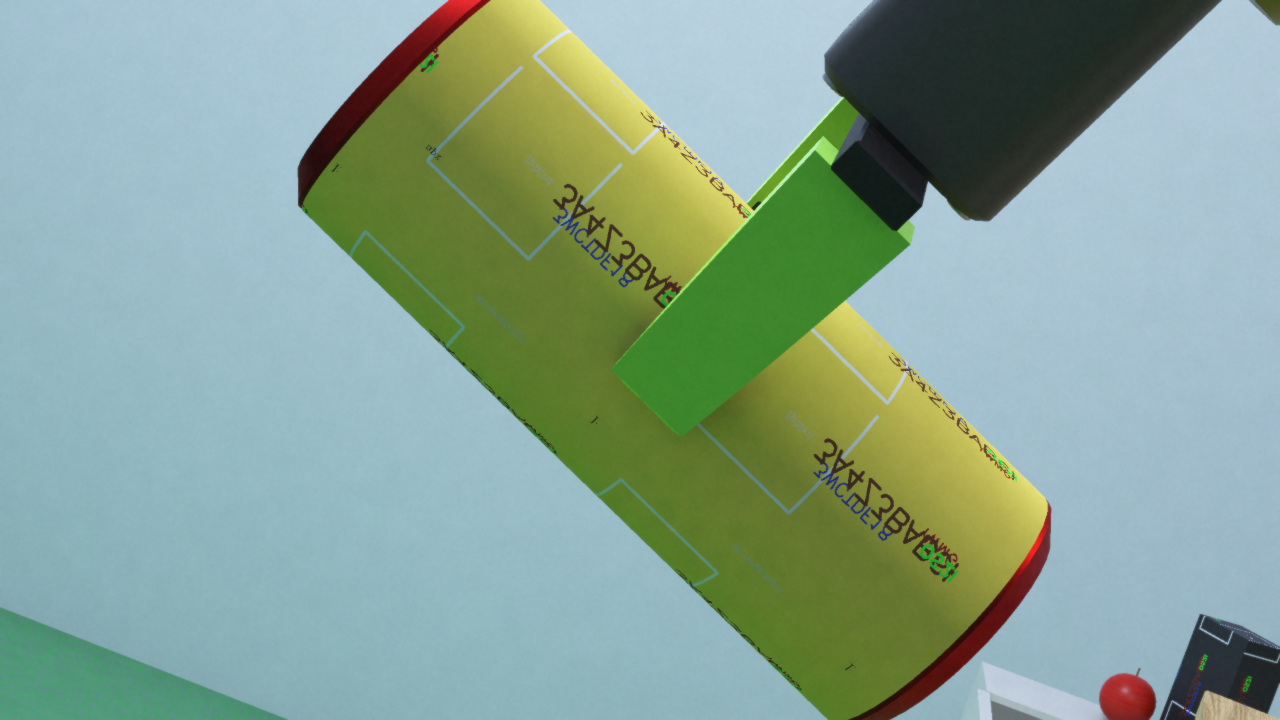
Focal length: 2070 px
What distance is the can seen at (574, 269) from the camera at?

0.32 m

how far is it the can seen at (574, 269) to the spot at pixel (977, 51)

0.07 m

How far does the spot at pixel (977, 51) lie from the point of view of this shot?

0.30 m

